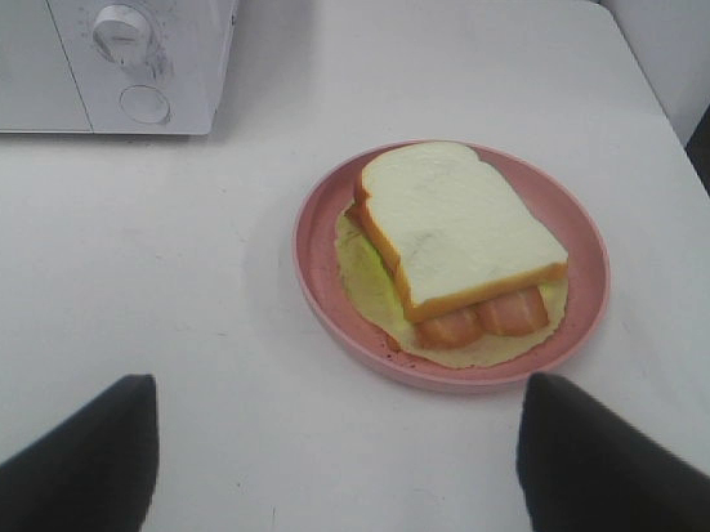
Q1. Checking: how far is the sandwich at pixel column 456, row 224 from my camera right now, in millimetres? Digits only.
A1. 417

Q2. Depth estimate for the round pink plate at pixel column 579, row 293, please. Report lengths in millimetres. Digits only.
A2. 428

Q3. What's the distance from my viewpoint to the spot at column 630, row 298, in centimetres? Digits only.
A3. 45.1

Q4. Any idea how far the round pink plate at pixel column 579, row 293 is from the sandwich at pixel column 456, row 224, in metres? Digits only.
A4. 0.093

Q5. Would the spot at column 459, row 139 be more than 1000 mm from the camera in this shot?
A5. Nope

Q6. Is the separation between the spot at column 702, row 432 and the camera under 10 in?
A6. Nope

